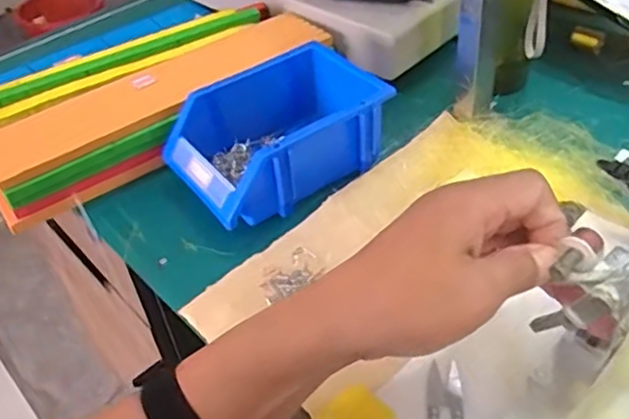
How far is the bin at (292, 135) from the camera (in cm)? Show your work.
Opposite edges: (179, 179), (393, 88)
Actual span ≈ 21.6 cm
Span in pixels = √((393 − 179)² + (179 − 88)²) = 233 px
Focal length ≈ 640 px
Distance from the camera = focal length × actual span / span in pixels = 640 × 21.6 / 233 = 59.3 cm
